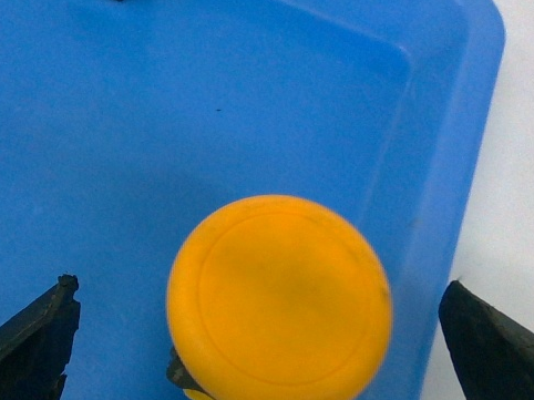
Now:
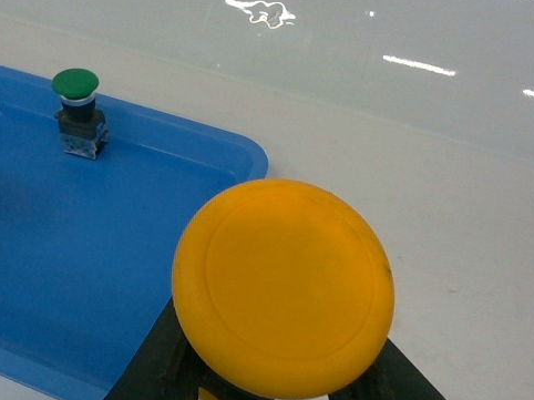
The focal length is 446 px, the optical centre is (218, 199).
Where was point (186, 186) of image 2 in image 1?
[309, 72]
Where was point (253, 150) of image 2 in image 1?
[471, 2]
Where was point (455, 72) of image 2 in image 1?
out of view
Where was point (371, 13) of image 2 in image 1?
out of view
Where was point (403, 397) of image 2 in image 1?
on the gripper
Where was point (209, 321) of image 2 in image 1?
moved
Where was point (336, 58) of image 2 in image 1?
out of view
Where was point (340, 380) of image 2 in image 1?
on the gripper
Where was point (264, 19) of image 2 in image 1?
out of view
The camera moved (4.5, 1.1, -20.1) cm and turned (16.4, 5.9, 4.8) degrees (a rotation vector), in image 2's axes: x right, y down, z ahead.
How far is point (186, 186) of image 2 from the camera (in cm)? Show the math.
Match in image 1: (309, 72)
Lens distortion: small
With the camera's turn undone = (309, 72) rotated by (-16.4, -5.9, -4.8) degrees = (254, 199)
Parallax in x = 254 − 186 = 68 px
Pixels from centre = 254 − 218 = 36 px
Depth = (focal length × move right − pixels from centre × move ahead) ÷ parallax = (446 × 4.5 − 36 × (-20.1)) ÷ 68 = (2007 − (-723.6)) ÷ 68 = 2730.6 ÷ 68 = 40.2 cm
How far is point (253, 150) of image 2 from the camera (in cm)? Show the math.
Match in image 1: (471, 2)
Lens distortion: small
With the camera's turn undone = (471, 2) rotated by (-16.4, -5.9, -4.8) degrees = (386, 131)
Parallax in x = 386 − 253 = 133 px
Pixels from centre = 386 − 218 = 168 px
Depth = (focal length × move right − pixels from centre × move ahead) ÷ parallax = (446 × 4.5 − 168 × (-20.1)) ÷ 133 = (2007 − (-3376.8)) ÷ 133 = 5383.8 ÷ 133 = 40.5 cm
